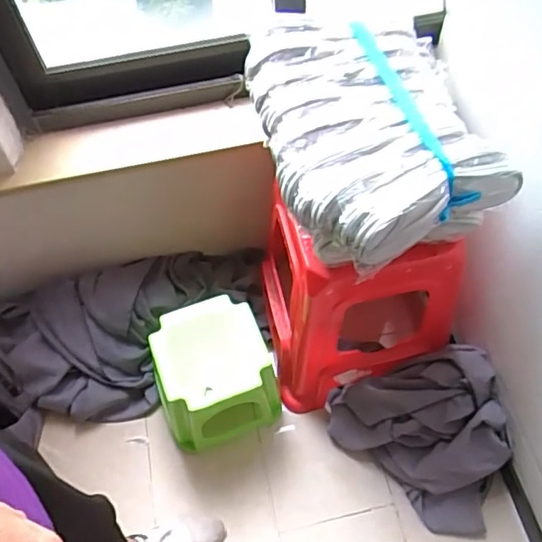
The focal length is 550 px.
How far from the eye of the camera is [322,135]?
2.684 feet

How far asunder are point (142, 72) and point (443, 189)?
66.0cm

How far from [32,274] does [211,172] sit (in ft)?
1.820

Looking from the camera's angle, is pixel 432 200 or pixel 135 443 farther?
pixel 135 443

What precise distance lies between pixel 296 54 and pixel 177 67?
11.56 inches

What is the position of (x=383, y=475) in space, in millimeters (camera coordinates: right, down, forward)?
(250, 454, 1218)

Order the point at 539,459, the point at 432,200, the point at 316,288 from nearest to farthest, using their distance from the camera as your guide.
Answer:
the point at 432,200, the point at 316,288, the point at 539,459

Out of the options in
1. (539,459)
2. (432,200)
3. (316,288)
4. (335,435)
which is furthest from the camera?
(335,435)

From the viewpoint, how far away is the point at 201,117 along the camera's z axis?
1131mm

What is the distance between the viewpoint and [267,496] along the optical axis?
4.011 feet

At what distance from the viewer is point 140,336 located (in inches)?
51.89

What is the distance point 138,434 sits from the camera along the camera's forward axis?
4.264 ft

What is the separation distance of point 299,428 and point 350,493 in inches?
7.02

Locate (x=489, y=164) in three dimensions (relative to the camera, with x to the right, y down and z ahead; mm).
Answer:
(313, -153, 784)

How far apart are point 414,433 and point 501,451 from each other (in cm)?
16.9

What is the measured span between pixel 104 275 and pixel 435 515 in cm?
93.3

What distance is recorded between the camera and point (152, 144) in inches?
43.18

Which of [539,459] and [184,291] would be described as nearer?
[539,459]

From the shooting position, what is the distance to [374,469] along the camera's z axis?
4.014ft

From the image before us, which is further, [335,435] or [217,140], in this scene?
[335,435]

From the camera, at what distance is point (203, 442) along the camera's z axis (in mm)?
1211

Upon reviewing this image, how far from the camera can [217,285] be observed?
1355 mm

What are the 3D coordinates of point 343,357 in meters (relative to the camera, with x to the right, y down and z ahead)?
(0.154, 0.185, 1.165)
